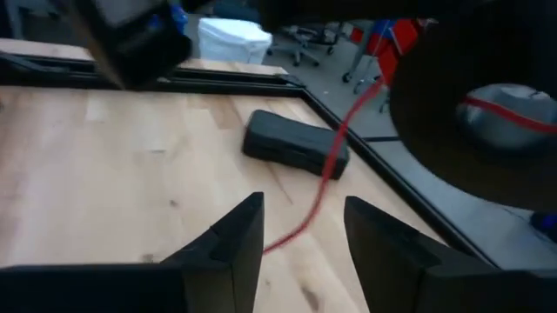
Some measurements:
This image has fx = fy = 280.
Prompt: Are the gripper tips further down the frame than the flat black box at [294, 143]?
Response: Yes.

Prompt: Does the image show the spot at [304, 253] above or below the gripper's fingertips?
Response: The spot at [304, 253] appears below the gripper's fingertips in the image.

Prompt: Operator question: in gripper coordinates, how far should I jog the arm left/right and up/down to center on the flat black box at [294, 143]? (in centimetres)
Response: Shift 0.9 centimetres to the right and 6.5 centimetres down.

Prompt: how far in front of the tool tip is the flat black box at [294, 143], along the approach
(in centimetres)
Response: I'd say 28.5 centimetres.

